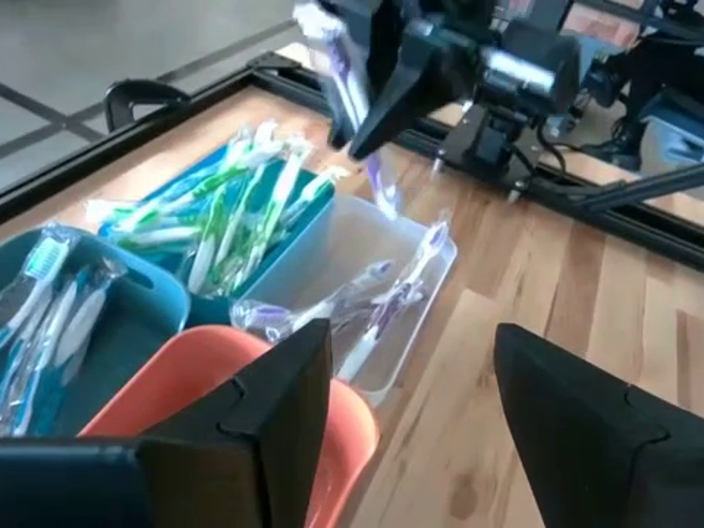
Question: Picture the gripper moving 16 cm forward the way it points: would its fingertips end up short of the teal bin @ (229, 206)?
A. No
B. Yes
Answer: B

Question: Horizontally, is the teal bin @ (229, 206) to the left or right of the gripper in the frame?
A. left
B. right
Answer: A

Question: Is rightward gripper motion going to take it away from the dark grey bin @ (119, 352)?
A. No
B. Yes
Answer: B

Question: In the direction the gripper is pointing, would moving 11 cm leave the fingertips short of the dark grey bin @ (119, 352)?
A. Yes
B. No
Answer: A

